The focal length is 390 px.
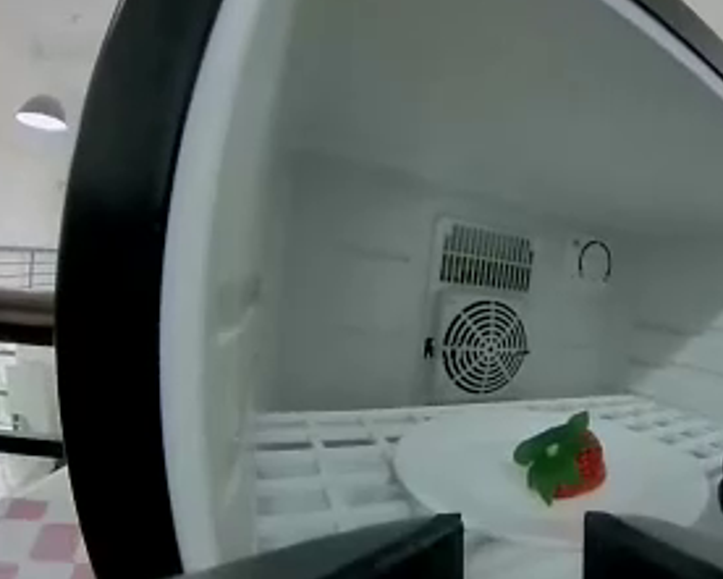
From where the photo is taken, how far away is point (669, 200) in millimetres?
226

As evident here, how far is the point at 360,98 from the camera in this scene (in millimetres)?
191

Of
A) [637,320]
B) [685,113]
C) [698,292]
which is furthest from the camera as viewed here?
[637,320]

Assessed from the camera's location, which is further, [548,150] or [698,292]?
[698,292]

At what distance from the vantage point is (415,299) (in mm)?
304

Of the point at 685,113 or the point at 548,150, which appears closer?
the point at 685,113

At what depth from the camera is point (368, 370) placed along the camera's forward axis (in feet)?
0.979

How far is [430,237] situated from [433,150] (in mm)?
78

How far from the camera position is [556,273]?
1.083 ft

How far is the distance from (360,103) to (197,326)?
15.5 cm

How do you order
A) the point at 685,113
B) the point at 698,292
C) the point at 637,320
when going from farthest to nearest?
1. the point at 637,320
2. the point at 698,292
3. the point at 685,113

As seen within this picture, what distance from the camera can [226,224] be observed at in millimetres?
96

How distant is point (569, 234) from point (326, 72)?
264 mm

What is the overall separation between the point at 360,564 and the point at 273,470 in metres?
0.131

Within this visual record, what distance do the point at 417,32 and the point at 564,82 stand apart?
6.3 cm

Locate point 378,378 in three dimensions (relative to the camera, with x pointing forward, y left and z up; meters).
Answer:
(0.300, -0.011, -0.067)

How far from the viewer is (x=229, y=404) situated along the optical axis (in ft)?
0.364

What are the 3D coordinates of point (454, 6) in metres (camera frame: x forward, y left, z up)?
(0.115, -0.023, 0.093)

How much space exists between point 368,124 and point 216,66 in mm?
155

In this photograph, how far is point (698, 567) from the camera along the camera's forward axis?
39 millimetres

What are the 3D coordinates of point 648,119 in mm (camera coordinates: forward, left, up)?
(143, -124, 85)

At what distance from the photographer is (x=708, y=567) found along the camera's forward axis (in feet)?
0.125

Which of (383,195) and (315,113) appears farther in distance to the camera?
(383,195)
